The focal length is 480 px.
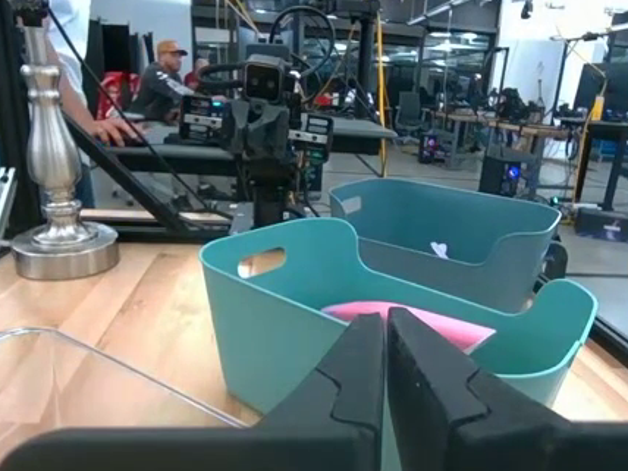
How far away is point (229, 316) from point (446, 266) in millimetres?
276

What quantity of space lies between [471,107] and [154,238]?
5666 mm

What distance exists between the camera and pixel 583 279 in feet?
9.884

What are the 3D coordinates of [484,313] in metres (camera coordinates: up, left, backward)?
(-0.068, -0.149, -0.405)

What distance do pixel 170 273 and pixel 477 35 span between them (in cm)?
588.9

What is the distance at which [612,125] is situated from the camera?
386.7cm

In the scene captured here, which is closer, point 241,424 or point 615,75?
point 241,424

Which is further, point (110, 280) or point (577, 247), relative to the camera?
point (577, 247)

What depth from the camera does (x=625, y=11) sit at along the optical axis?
16.688ft

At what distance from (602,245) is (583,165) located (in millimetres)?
854

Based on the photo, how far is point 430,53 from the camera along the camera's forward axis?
573.0 cm

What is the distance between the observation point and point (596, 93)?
156.75 inches

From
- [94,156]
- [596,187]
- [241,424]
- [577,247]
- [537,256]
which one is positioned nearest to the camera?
[241,424]

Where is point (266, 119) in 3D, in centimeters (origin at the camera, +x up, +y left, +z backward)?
(13.1, 5.3, -54.6)

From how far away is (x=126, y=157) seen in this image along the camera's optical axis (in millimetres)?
1227

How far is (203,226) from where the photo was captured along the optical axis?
2.517ft

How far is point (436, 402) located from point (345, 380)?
0.044ft

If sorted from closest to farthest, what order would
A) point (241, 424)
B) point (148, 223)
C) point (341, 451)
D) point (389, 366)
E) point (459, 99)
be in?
point (341, 451) < point (389, 366) < point (241, 424) < point (148, 223) < point (459, 99)

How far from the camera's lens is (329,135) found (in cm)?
59.0

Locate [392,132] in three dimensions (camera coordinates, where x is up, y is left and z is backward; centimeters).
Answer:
(27.6, -21.3, -127.7)

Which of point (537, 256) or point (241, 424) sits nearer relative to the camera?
point (241, 424)

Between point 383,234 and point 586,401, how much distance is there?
38.5 centimetres

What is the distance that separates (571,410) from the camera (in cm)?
39.5
